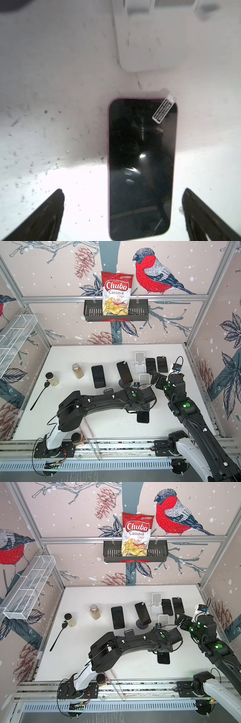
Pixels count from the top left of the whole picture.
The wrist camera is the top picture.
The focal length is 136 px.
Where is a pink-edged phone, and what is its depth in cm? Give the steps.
Location: (140, 167)
Endpoints: (108, 169), (173, 170)
Span in pixels = sqrt((173 - 108)**2 + (170 - 169)**2) = 65 px
Actual span ~ 7.1 cm
Distance from the camera = focal length * actual span / span in pixels = 136 * 7.1 / 65 = 14.9 cm
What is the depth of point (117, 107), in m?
0.13
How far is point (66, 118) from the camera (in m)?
0.13
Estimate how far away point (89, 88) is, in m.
0.13
